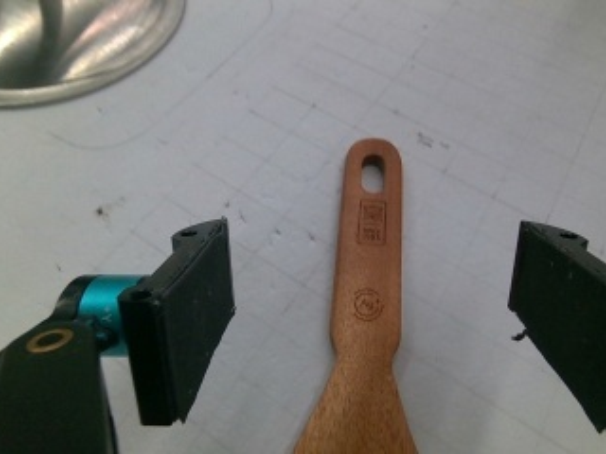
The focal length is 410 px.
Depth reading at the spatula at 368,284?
15.0 cm.
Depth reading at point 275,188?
18.1 cm.
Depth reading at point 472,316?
15.1 cm.
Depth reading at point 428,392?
13.9 cm.
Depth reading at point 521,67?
21.3 cm.
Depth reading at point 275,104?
20.3 cm.
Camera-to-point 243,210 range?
17.6 cm.
